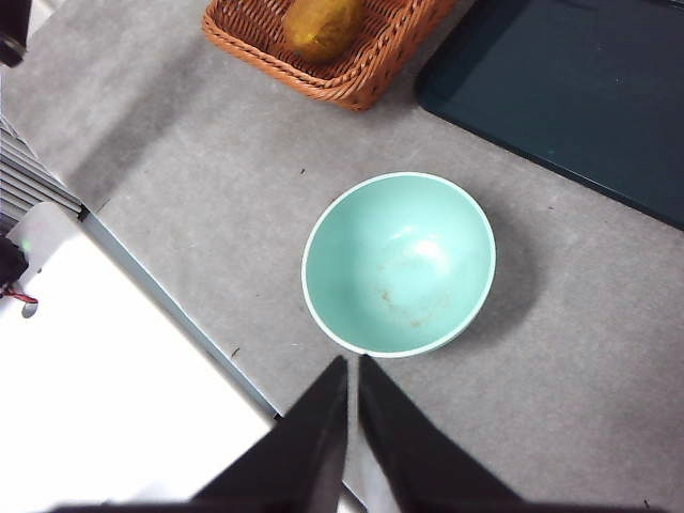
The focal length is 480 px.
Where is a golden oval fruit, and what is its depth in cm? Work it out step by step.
Position in the image: (321, 25)
Edge pixels: (283, 31), (358, 31)
Size in the image = 358 - 283 = 75 px
Real size ≈ 6.4 cm
Depth = focal length * real size / size in the image = 480 * 6.4 / 75 = 41.0 cm
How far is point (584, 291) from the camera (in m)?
0.303
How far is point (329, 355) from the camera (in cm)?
34.4
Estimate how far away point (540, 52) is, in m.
0.372
